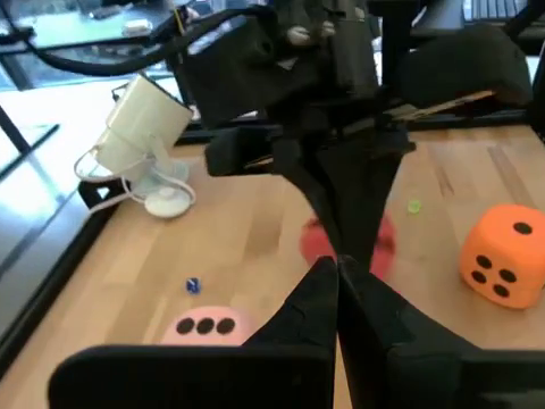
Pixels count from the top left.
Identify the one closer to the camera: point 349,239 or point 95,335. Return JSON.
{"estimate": "point 349,239"}
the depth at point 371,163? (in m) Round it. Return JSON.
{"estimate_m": 0.20}
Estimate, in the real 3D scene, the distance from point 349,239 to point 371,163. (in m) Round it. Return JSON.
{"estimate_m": 0.05}
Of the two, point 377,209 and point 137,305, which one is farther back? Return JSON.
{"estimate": "point 137,305"}
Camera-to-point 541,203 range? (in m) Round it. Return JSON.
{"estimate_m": 0.51}
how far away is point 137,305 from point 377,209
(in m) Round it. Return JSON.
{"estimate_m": 0.37}
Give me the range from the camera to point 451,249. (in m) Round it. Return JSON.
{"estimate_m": 0.47}
